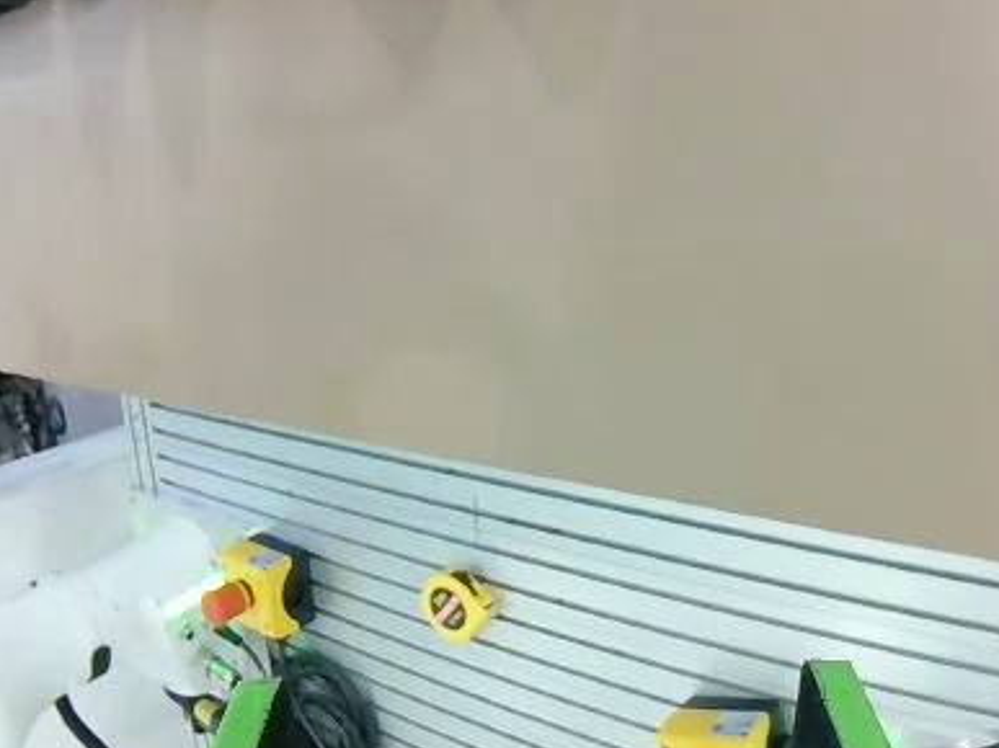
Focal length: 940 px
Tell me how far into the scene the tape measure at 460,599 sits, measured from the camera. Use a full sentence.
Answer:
The z-distance from the camera to the tape measure at 460,599 is 75.3 centimetres.
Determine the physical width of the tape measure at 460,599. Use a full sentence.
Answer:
The breadth of the tape measure at 460,599 is about 5.6 centimetres.
